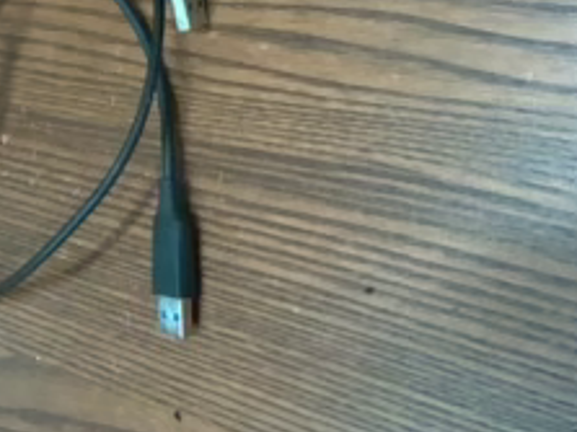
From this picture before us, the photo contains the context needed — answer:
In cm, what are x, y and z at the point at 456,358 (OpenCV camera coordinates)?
(4.4, 3.8, 22.3)

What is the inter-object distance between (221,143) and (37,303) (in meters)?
0.100

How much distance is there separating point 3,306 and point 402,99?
17.2 cm

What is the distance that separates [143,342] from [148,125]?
2.81 inches

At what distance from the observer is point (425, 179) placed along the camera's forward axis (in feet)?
0.732

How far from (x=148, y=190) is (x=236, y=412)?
76 millimetres

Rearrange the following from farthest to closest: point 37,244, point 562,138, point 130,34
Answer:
point 37,244 > point 130,34 > point 562,138

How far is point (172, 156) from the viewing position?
0.258 metres

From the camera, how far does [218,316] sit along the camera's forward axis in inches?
10.21

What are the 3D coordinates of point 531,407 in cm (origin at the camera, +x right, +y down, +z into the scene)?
(6.1, 4.8, 21.5)

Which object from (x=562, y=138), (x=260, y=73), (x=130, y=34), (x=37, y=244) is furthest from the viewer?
(x=37, y=244)

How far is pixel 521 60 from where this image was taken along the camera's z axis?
20.8cm

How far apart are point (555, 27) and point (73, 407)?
202mm

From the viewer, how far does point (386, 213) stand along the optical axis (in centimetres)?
22.9

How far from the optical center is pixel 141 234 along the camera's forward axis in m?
0.272

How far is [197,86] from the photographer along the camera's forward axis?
10.05 inches

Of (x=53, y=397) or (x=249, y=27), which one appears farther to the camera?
(x=53, y=397)

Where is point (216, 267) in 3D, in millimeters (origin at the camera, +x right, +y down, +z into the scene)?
(-23, 16, 258)

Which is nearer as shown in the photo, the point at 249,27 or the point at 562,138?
the point at 562,138

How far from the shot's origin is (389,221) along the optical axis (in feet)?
0.751

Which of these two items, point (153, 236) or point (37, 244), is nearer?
point (153, 236)

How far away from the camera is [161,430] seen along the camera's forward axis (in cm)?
27.5

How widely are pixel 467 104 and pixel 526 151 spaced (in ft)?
0.062
